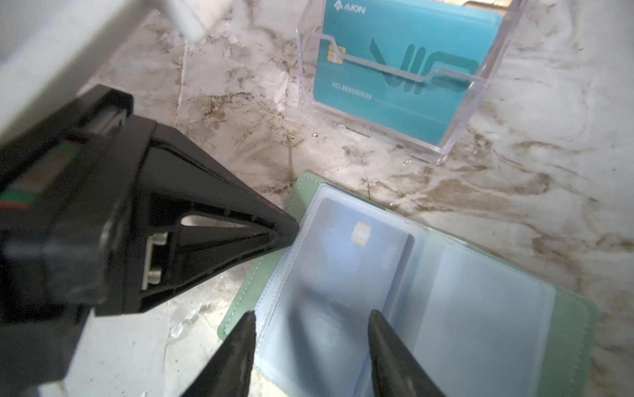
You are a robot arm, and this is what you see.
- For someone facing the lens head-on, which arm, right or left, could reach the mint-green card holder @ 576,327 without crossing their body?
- left
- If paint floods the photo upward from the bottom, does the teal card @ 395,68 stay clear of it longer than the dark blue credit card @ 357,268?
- yes
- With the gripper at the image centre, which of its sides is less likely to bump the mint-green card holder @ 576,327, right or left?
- left
